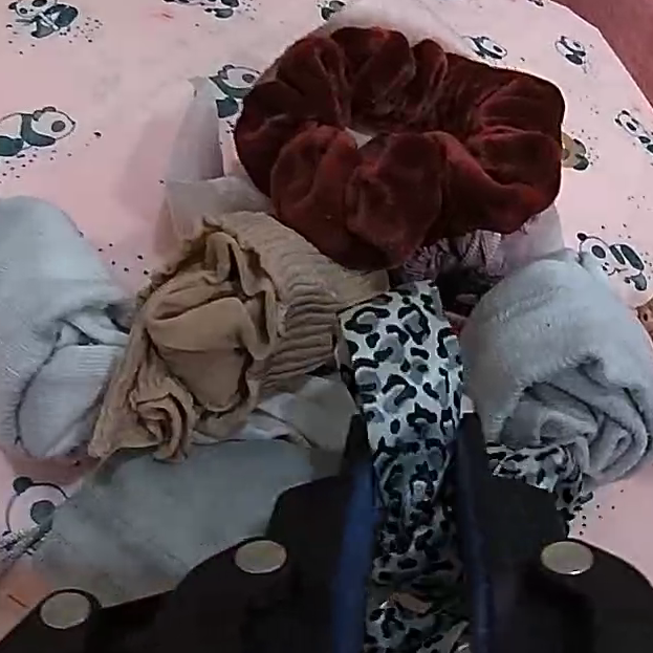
### Where in the image do you see the dark red velvet scrunchie, and how far from the camera (in centimeters)?
(407, 140), 15 centimeters

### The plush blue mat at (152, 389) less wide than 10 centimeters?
can't see any plush blue mat

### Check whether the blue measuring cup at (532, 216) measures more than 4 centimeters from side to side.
can't see any blue measuring cup

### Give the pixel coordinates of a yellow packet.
yellow packet not visible

